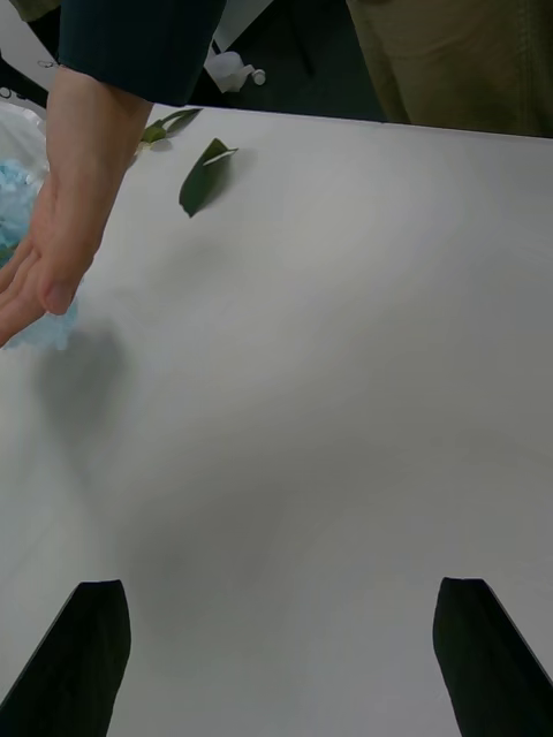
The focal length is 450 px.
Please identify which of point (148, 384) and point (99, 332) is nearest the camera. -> That would be point (148, 384).
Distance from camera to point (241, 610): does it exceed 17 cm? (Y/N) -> Y
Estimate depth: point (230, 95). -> Maybe 234.9 cm.
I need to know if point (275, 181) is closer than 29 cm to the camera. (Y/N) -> N
